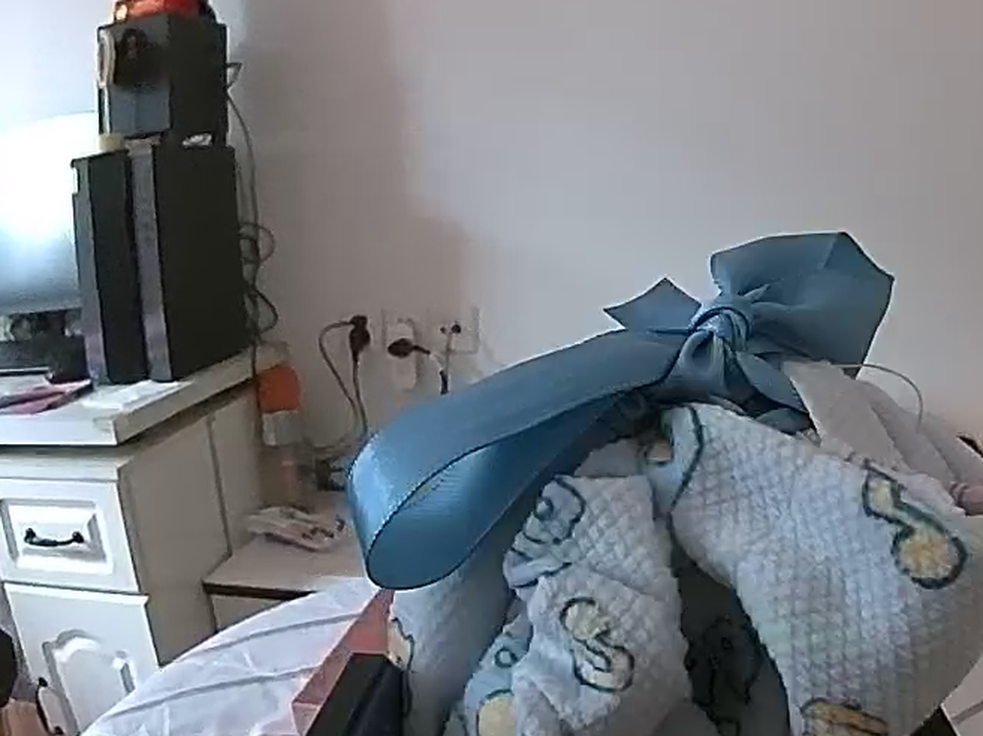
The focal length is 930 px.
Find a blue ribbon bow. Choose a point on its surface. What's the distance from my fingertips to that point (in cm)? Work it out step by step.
Where the fingertips would meet: at (632, 696), depth ≈ 12.9 cm
Blue ribbon bow: at (464, 458), depth ≈ 10.6 cm
Ahead = object depth - fingertip depth = 10.6 - 12.9 = -2.3 cm
Right of the fingertips ≈ -2.0 cm
Down from the fingertips ≈ -3.5 cm
Total distance = √(ahead² + right² + down²) = √((-2.3)² + (-2.0)² + (-3.5)²) = 4.6 cm
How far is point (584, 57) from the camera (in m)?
1.541
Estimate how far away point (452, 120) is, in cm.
158.8
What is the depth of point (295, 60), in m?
1.580
